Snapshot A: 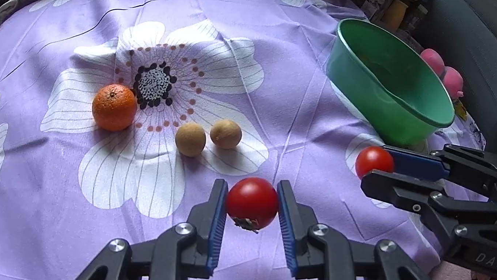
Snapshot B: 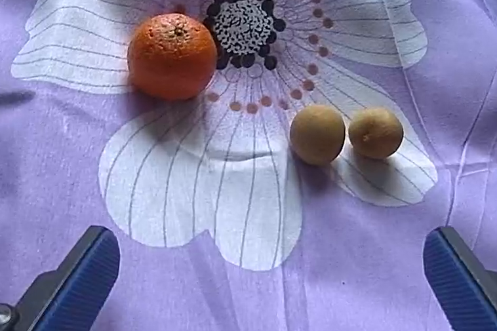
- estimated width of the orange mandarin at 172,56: 0.041 m
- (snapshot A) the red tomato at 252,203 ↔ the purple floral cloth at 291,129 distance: 0.128 m
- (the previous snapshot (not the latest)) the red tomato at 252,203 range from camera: 0.103 m
